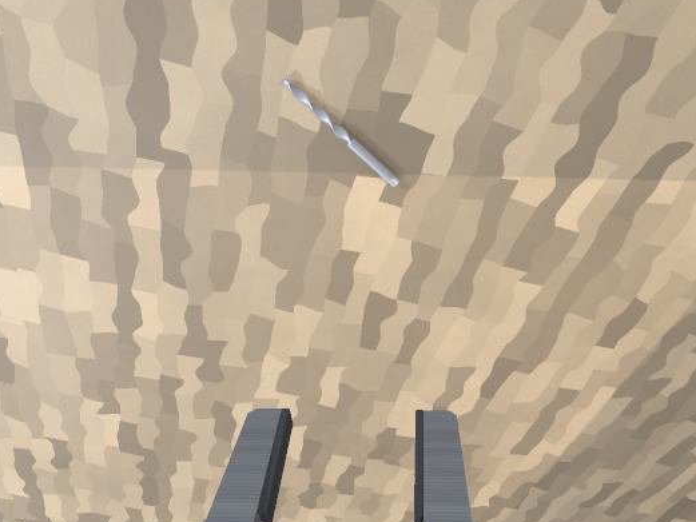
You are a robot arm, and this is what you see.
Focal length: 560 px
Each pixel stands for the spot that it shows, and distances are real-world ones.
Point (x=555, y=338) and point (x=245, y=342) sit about 13cm from each other.
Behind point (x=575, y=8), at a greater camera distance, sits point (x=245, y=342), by 10cm.
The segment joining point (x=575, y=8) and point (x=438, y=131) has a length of 5cm.
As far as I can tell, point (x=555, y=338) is 23cm from the camera.
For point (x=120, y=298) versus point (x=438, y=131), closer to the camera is point (x=438, y=131).
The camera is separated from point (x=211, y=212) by 20cm.
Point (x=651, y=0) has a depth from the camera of 14cm.
